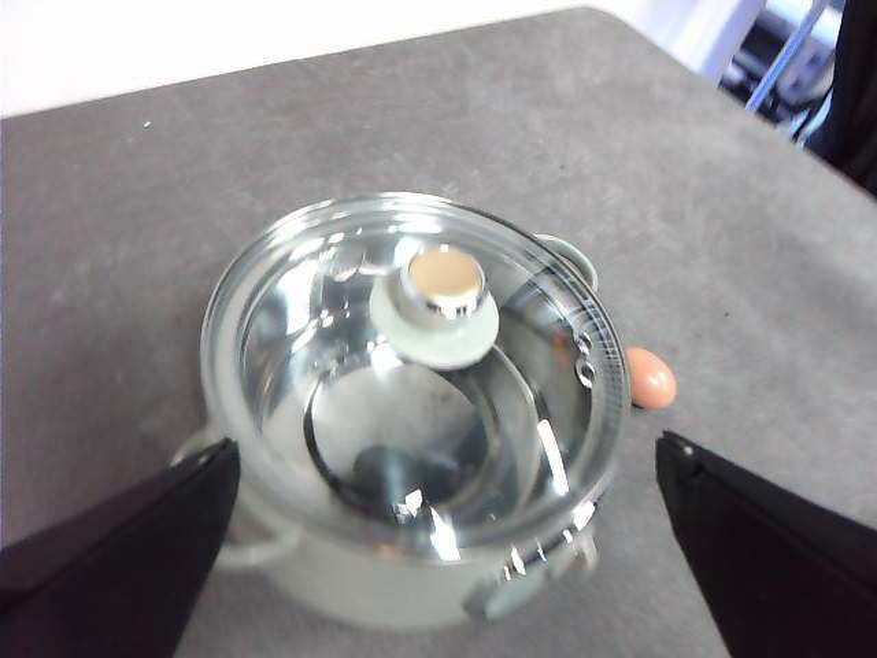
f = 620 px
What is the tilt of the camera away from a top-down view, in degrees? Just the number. 39
